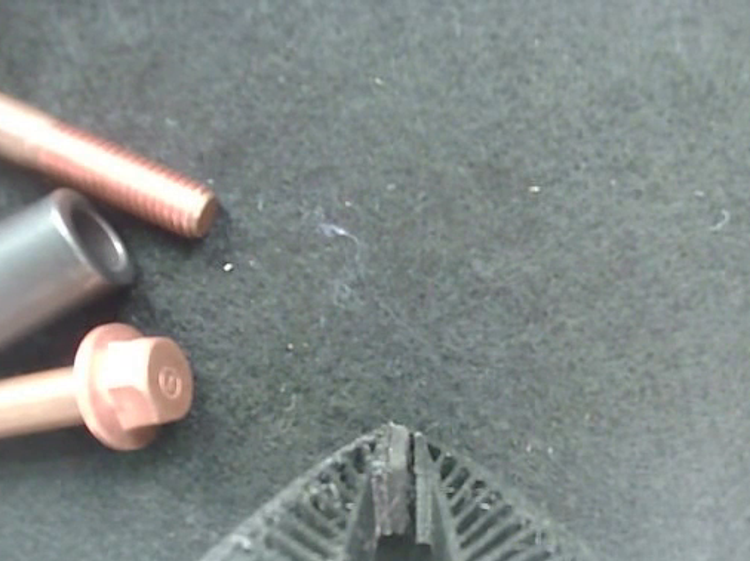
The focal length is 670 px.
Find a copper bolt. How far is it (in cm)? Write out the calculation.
Pixel: (3, 125)
Opposite edges: (73, 185), (95, 136)
Apparent size = sqrt((95 - 73)^2 + (185 - 136)^2) = 54 px
Real size: about 1.0 cm
Depth = focal length * real size / apparent size = 670 * 1.0 / 54 = 12.4 cm
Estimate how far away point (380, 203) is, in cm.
14.0
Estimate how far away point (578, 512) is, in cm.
14.1
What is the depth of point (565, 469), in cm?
14.2
